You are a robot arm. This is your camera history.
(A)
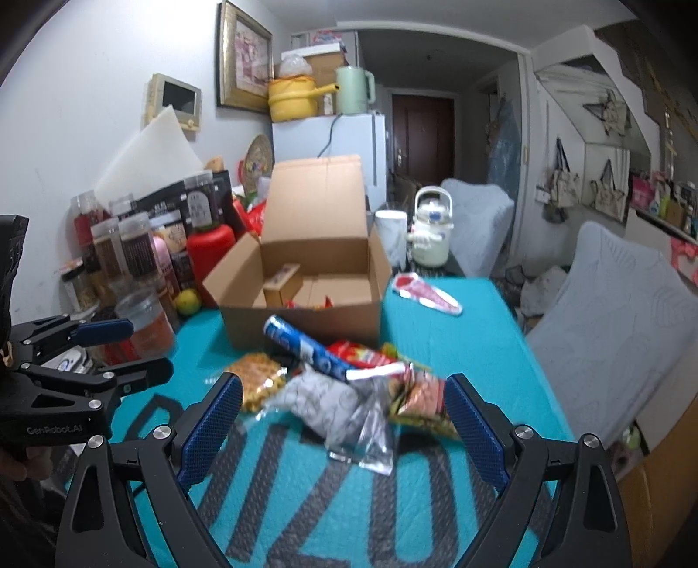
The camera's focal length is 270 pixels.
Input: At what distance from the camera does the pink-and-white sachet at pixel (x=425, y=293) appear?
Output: 502 millimeters
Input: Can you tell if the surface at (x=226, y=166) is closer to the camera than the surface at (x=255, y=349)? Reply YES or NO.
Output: NO
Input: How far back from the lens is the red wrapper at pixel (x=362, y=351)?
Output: 344 millimeters
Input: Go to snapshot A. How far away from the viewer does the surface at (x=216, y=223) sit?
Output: 463 millimeters
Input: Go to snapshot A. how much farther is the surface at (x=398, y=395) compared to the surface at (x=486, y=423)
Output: 187 millimeters
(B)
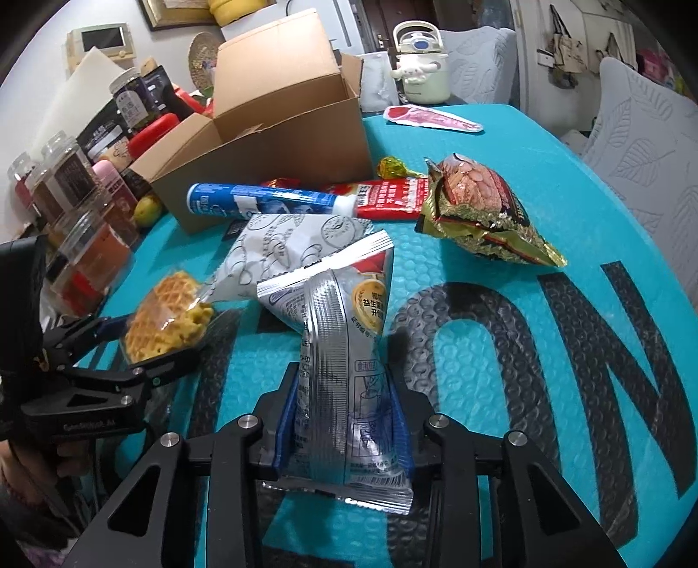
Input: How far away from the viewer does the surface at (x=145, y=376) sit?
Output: 114 millimeters
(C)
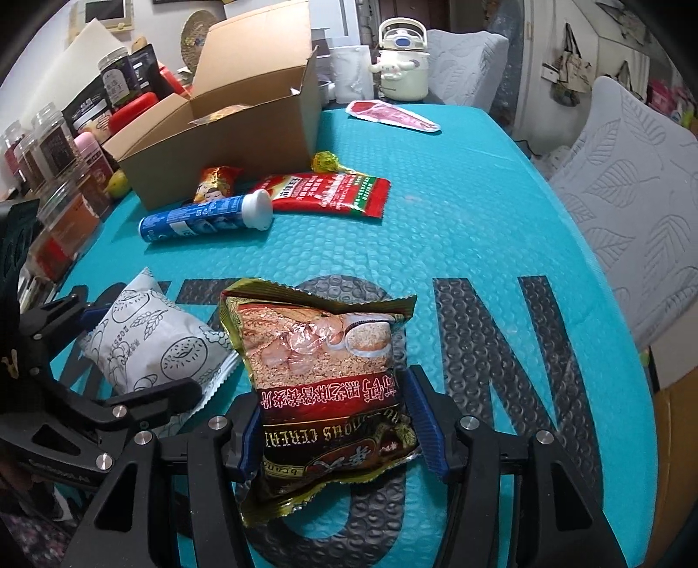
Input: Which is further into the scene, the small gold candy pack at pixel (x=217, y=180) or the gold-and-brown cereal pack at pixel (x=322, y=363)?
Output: the small gold candy pack
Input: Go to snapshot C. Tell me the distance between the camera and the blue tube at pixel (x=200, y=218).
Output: 195 millimeters
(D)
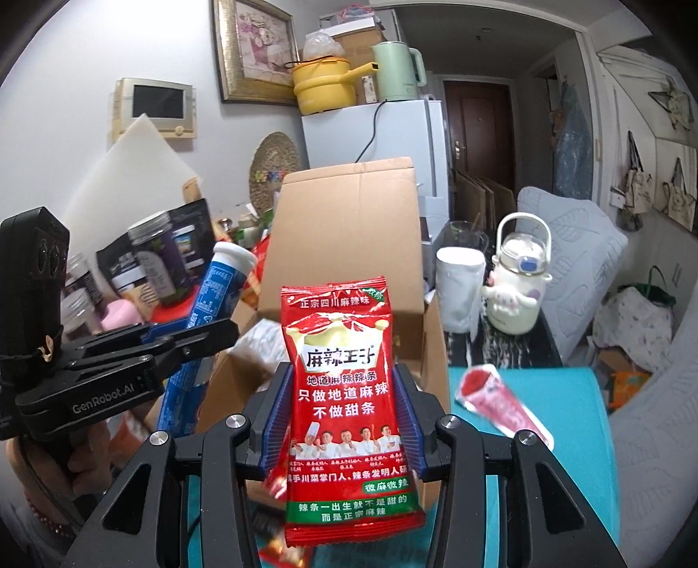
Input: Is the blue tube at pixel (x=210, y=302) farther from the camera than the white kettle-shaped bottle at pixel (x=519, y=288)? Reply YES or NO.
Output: NO
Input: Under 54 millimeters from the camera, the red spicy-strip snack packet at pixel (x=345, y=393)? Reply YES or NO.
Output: NO
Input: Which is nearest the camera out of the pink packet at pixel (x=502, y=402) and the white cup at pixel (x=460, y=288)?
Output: the pink packet
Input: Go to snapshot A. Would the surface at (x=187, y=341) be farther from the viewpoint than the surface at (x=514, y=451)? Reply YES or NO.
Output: YES
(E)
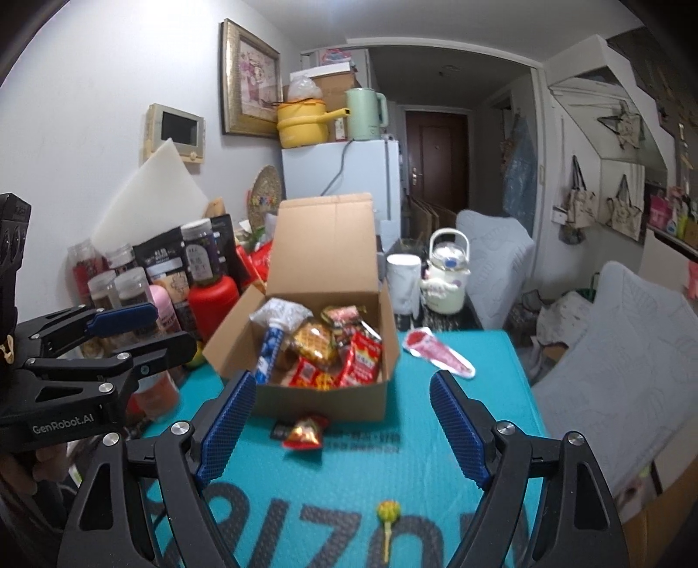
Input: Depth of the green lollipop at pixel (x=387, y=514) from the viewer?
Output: 216 millimeters
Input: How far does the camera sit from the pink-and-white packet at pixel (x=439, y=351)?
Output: 464 millimeters
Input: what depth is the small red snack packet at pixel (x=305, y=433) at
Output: 312 millimeters
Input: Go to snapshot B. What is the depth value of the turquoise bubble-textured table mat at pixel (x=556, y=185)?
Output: 178 millimeters
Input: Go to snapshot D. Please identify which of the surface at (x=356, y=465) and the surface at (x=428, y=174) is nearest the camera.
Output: the surface at (x=356, y=465)
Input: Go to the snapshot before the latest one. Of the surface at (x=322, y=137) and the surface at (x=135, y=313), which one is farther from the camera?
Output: the surface at (x=322, y=137)
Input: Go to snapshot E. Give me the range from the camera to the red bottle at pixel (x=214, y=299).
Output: 435 millimeters
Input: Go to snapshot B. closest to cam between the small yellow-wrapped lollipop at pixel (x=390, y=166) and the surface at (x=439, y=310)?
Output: the surface at (x=439, y=310)
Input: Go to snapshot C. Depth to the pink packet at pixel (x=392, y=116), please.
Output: 310 millimeters
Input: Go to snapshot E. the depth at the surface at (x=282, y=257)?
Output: 564 millimeters
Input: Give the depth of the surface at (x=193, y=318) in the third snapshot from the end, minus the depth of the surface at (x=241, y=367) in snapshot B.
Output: -20 millimeters
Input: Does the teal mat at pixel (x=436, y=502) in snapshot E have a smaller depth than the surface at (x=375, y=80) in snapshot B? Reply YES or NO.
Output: YES
